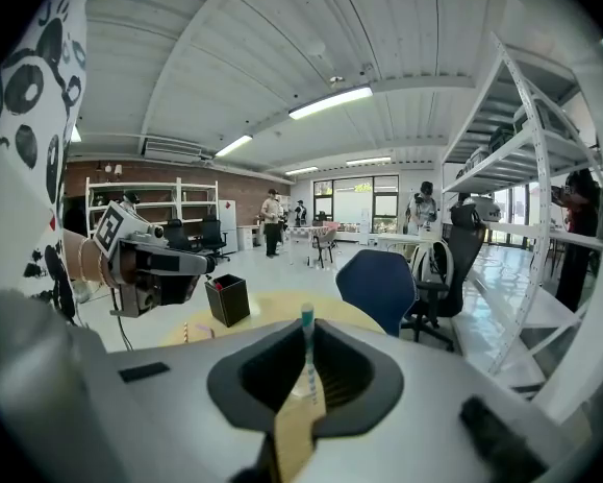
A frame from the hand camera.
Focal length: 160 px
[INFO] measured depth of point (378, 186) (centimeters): 485
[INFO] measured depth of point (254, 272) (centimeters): 299
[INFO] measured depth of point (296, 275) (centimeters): 283
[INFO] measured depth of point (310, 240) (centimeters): 303
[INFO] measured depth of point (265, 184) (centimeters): 581
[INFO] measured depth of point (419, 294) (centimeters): 95
